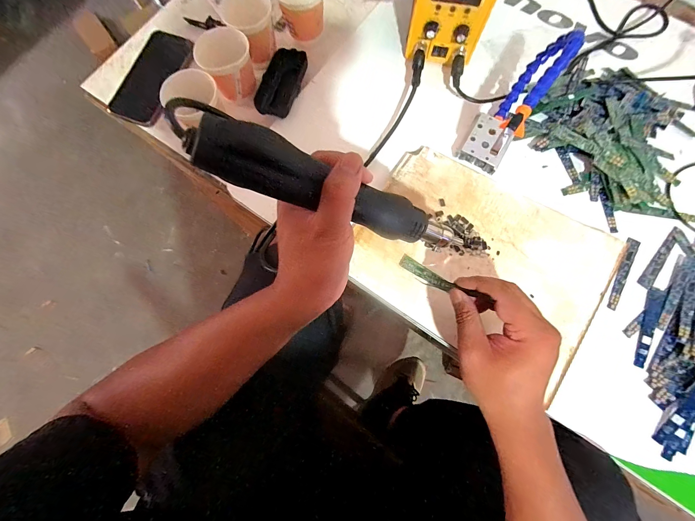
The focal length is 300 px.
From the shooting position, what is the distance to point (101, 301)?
1.366m

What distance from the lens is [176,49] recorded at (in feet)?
1.677

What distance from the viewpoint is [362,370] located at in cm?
100.6

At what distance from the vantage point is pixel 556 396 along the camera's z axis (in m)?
0.336

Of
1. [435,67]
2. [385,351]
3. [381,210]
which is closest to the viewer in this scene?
[381,210]

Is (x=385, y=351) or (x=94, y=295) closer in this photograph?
(x=385, y=351)

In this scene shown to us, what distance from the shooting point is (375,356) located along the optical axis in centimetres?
102.3

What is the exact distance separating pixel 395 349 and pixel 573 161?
2.567ft

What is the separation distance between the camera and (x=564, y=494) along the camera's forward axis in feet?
0.831

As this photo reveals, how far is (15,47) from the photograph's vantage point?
1.454 m

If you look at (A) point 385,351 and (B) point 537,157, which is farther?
(A) point 385,351

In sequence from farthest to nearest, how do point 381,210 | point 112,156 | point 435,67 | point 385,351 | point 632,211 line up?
1. point 112,156
2. point 385,351
3. point 435,67
4. point 632,211
5. point 381,210

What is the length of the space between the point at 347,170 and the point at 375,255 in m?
0.182

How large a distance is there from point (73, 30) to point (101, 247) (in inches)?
34.74

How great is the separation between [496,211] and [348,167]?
265mm

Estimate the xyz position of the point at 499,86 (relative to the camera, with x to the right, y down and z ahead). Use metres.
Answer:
(0.226, -0.257, 0.443)

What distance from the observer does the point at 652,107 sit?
0.409 meters

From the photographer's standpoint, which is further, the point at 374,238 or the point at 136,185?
the point at 136,185

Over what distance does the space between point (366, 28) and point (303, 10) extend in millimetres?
107

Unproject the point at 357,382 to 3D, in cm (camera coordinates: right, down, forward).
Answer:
(3.6, 41.1, 100.0)

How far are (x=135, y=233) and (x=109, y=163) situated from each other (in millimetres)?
310

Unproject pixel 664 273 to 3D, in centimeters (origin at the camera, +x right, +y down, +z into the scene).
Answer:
(39.6, 1.7, 37.2)

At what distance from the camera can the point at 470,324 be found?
279 millimetres
